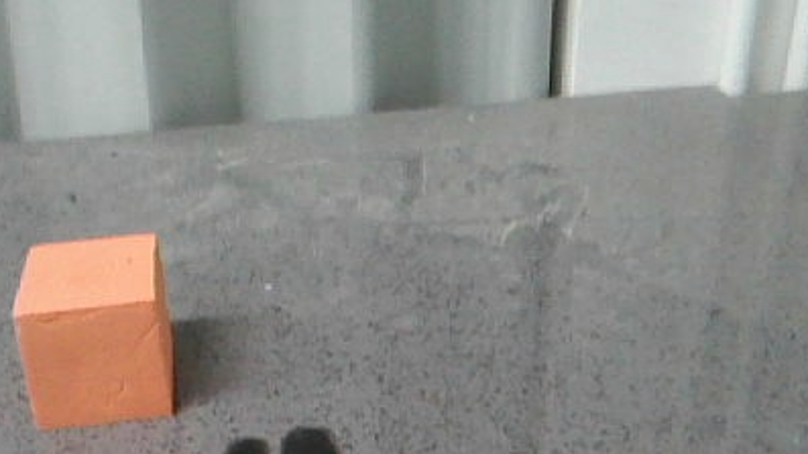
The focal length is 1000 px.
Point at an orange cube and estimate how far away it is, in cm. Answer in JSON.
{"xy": [96, 324], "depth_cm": 41.8}
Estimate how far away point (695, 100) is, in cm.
72.8
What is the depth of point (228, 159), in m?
0.692
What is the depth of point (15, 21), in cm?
72.3
